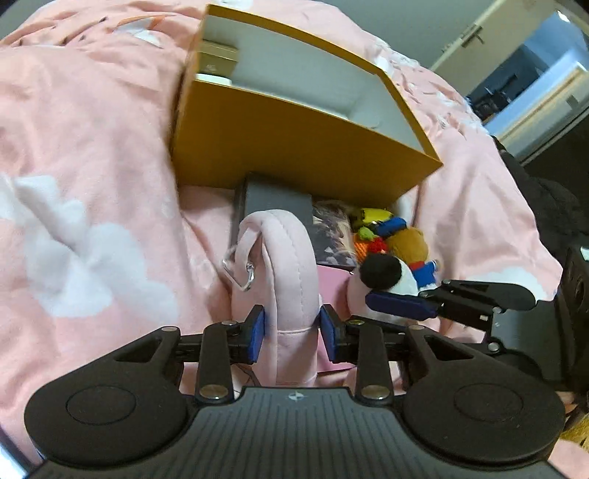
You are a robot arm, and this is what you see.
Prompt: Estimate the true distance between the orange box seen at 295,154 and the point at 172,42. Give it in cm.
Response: 27.8

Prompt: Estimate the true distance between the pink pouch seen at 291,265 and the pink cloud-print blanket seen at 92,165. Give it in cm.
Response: 14.5

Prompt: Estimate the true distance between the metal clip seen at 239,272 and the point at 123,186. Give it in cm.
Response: 10.0

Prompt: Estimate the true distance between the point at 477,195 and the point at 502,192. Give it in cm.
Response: 7.4

